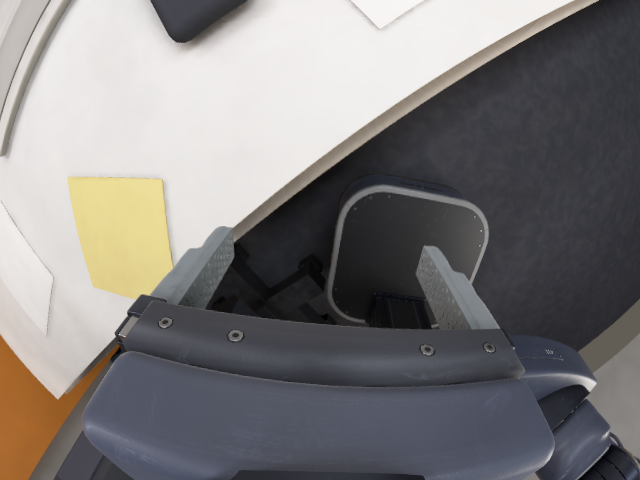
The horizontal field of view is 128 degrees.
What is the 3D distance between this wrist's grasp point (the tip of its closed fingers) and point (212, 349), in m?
0.107

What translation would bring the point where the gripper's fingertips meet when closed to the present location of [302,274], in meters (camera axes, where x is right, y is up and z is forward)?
(-0.069, -0.120, 0.880)

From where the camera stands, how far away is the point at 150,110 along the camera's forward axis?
242 millimetres

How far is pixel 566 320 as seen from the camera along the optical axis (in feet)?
3.874

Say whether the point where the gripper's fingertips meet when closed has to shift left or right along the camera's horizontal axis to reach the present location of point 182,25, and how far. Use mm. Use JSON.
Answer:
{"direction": "left", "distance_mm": 125}

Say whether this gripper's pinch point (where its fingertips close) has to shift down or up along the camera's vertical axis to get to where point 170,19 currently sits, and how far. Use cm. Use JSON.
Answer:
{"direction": "up", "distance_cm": 20.4}

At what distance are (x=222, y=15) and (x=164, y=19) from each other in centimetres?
5.6

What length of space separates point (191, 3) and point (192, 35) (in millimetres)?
32

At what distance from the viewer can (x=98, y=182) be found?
0.910 feet

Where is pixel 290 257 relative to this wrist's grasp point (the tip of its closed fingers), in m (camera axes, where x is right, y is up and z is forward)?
(-0.124, -0.064, 0.985)

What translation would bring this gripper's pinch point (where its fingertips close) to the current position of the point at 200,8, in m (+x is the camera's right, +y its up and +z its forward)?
(-0.107, 0.205, 0.010)

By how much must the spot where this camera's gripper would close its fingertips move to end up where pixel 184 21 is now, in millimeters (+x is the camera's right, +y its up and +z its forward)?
(-123, 198, 15)

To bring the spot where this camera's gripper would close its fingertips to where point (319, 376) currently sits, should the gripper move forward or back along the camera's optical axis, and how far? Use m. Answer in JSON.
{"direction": "back", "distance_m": 0.104}

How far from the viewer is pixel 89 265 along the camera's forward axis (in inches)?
13.21

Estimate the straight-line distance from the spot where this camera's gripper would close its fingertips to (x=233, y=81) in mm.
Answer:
186

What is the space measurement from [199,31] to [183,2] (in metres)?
0.034

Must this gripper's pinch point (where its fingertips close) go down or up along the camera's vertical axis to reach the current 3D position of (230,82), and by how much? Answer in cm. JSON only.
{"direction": "up", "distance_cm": 15.2}

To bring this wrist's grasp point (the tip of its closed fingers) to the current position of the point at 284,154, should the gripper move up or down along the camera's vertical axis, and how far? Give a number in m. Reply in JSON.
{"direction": "up", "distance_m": 0.085}

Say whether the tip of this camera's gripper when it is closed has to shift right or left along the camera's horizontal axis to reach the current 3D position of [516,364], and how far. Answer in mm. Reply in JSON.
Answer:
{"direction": "right", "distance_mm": 51}

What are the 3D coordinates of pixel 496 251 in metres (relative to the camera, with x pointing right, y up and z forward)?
(0.749, -0.049, 1.054)
